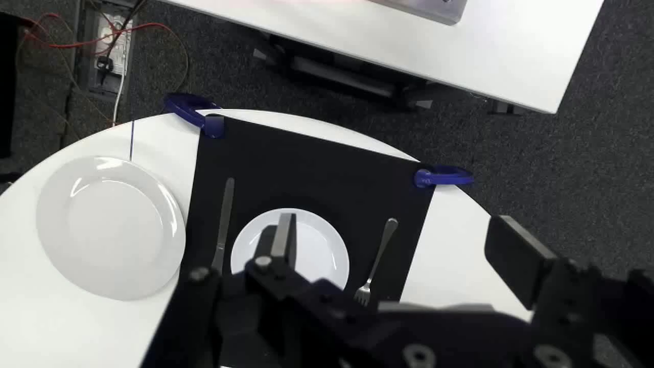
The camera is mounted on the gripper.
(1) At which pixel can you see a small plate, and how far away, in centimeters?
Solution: (322, 250), 56.5 centimeters
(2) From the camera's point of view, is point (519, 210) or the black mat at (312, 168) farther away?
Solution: Point (519, 210).
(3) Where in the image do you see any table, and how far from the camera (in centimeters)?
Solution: (77, 332), 63.4 centimeters
